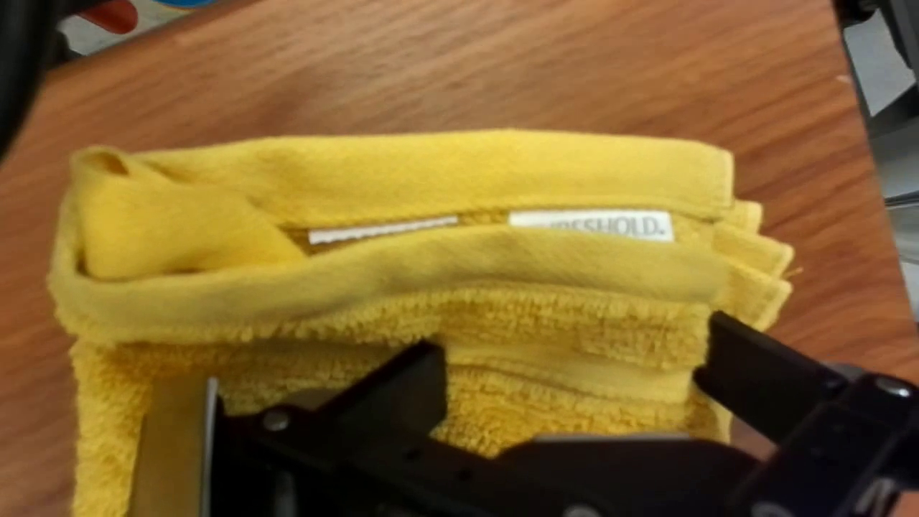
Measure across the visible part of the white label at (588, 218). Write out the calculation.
True size ≈ 3.8 cm
Opposite edges: (517, 211), (672, 227)
Size in the image = √((672 − 517)² + (227 − 211)²) = 156 px
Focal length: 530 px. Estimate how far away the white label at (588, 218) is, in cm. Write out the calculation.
Distance = focal length × true size ÷ size in the image = 530 × 3.8 ÷ 156 = 12.9 cm
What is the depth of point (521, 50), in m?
0.145
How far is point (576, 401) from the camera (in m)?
0.139
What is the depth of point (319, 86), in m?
0.138
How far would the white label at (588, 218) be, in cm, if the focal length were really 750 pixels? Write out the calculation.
Distance = focal length × true size ÷ size in the image = 750 × 3.8 ÷ 156 = 18.3 cm
